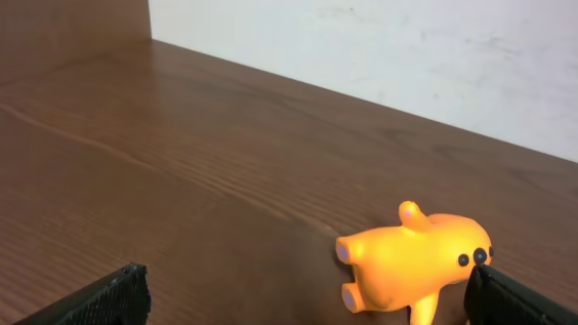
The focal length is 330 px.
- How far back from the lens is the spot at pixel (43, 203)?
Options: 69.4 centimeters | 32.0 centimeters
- 32.0 centimeters
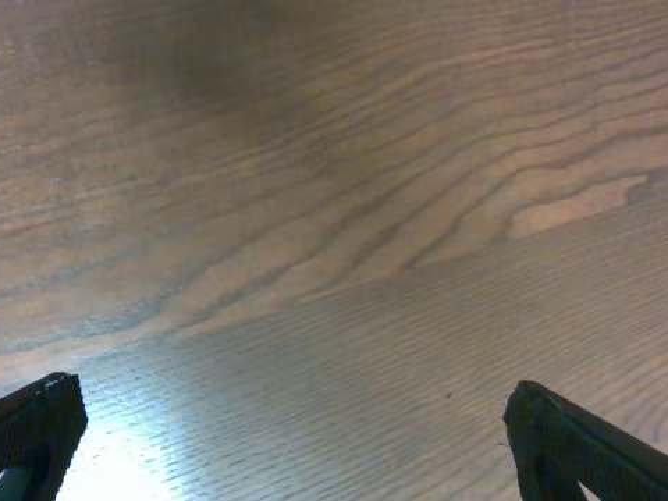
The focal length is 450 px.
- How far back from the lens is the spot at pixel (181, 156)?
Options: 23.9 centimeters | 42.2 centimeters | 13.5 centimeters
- 23.9 centimeters
